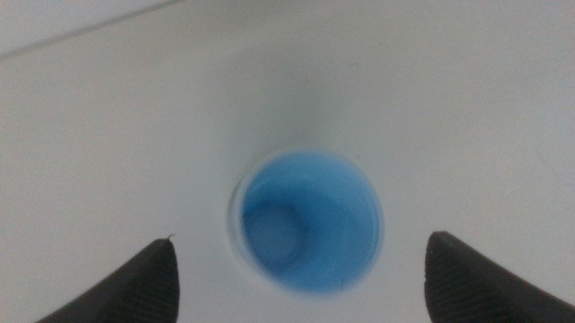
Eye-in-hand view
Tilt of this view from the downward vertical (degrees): 19°
